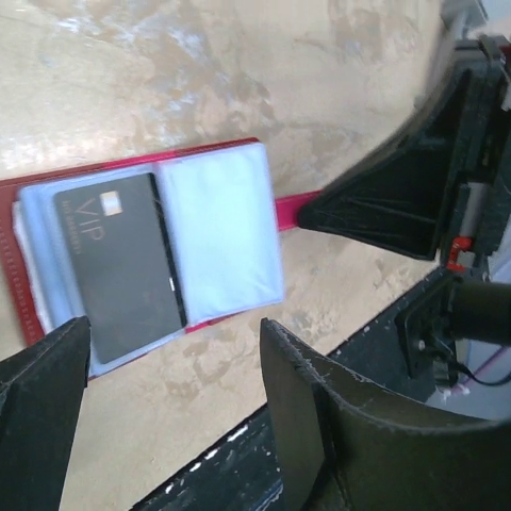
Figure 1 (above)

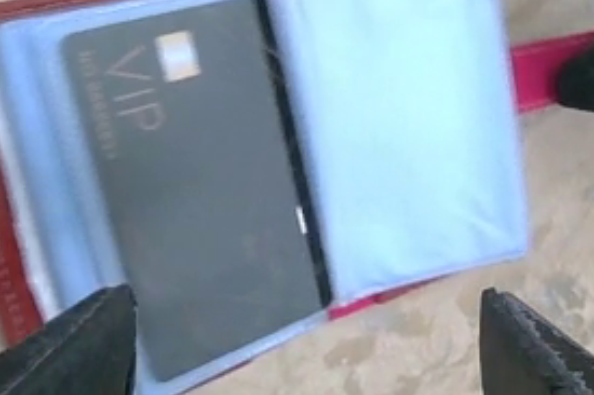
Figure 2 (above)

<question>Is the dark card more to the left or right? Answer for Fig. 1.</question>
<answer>Left</answer>
